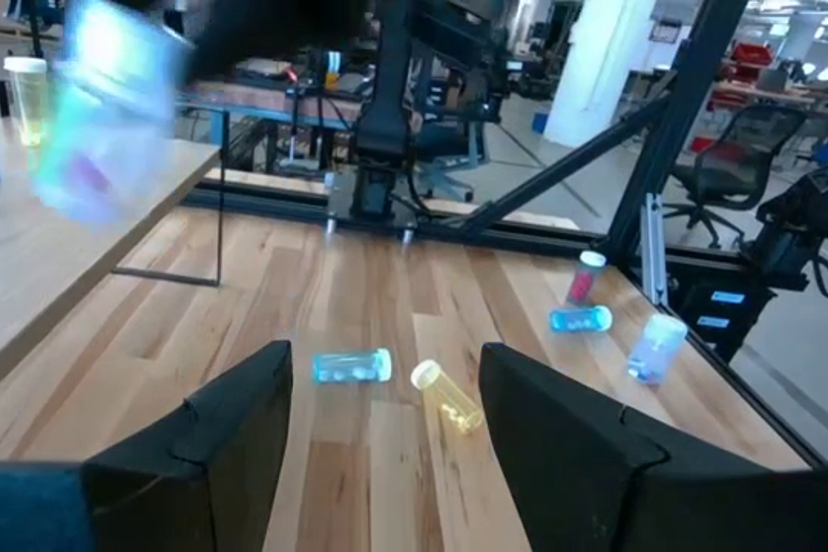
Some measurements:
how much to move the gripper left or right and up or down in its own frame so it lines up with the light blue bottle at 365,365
right 0.1in, down 6.1in
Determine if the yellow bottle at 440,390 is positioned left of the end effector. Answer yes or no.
no
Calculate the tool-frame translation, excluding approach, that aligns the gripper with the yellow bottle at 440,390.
right 2.6in, down 7.0in
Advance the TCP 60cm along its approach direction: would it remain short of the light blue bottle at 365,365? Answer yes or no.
no
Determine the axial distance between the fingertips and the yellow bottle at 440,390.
10.6in
